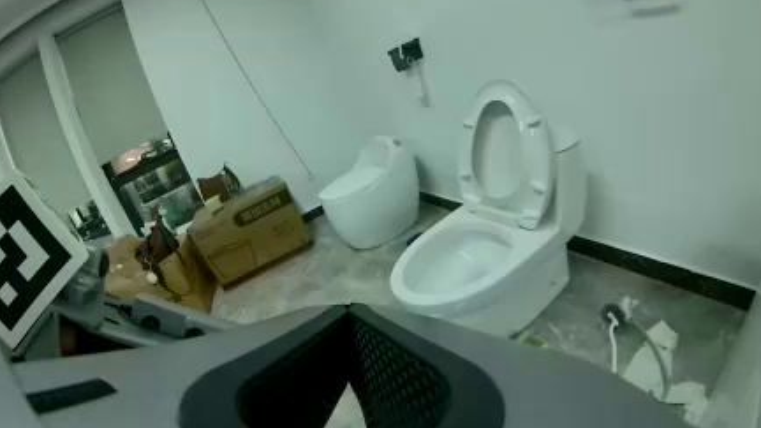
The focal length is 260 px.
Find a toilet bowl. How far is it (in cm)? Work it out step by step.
Location: (372, 201)
Opposite edges: (338, 234), (412, 159)
Size in pixels = √((412 - 338)² + (234 - 159)²) = 105 px
Real size ≈ 67.1 cm
Distance = focal length × real size / size in pixels = 260 × 67.1 / 105 = 166.2 cm
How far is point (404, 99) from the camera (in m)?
1.68
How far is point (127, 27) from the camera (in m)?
1.73
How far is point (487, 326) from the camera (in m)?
0.77
